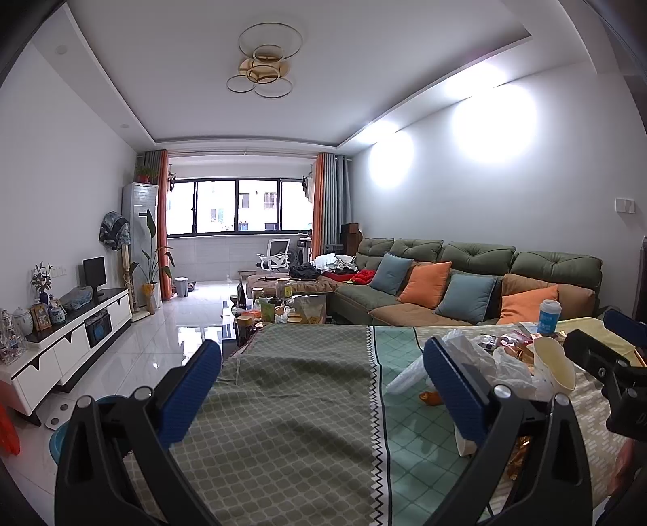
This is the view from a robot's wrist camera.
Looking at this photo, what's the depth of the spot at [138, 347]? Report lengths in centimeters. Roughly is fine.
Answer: 163
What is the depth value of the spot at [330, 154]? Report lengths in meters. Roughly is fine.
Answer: 3.80
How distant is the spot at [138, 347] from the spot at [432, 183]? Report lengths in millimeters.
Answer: 3310
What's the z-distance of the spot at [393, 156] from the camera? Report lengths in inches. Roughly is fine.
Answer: 118
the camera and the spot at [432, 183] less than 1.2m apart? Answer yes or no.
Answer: No
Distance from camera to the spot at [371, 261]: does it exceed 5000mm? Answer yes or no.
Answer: No
